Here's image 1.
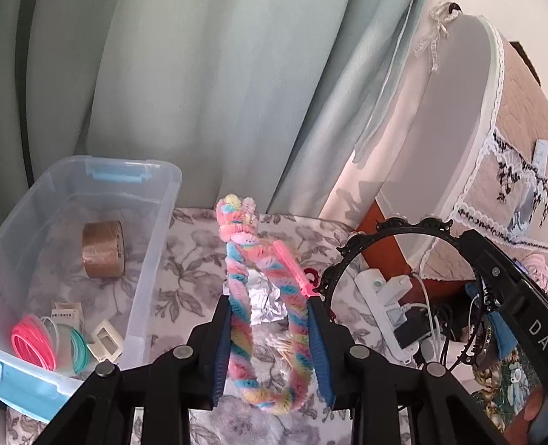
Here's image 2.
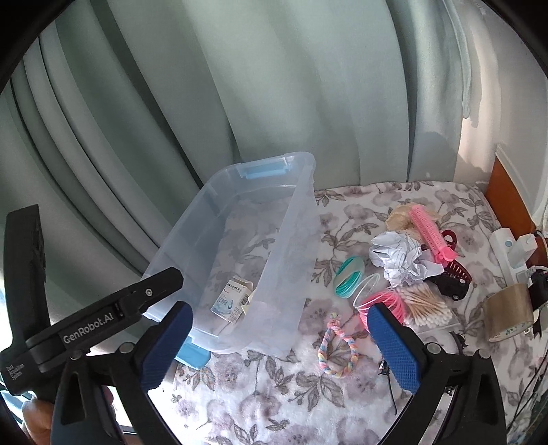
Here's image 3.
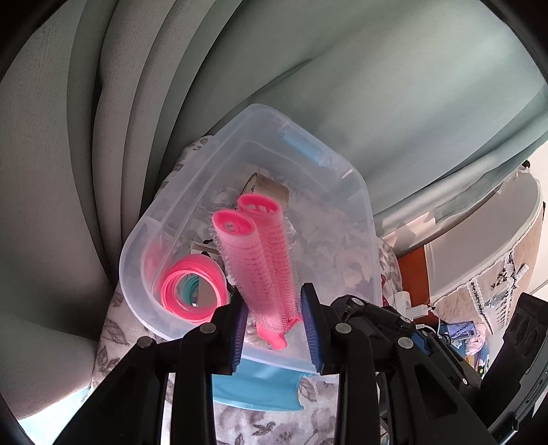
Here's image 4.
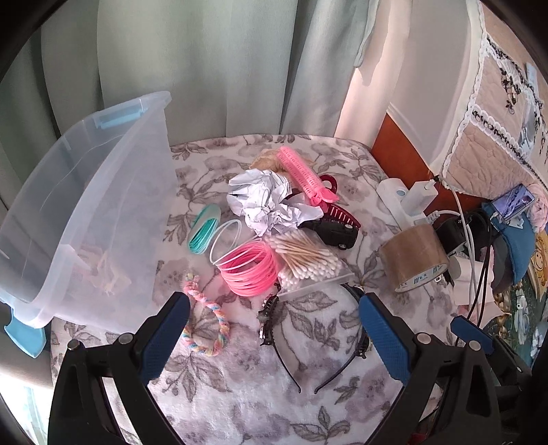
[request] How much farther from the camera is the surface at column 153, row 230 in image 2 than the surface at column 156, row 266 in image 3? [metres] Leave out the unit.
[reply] 0.213
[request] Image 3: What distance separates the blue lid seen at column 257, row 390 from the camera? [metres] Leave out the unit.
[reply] 0.115
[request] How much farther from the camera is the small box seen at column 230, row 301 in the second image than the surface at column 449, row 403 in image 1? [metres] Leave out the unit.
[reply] 0.301
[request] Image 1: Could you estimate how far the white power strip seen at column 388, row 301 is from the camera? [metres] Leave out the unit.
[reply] 0.403
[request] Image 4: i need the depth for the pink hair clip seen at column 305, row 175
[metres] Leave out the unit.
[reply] 0.257
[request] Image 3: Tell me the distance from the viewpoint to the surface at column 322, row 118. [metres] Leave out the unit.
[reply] 0.319
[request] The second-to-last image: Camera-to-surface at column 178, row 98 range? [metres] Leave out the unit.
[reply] 0.268
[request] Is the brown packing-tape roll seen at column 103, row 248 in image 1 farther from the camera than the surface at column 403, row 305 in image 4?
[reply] yes
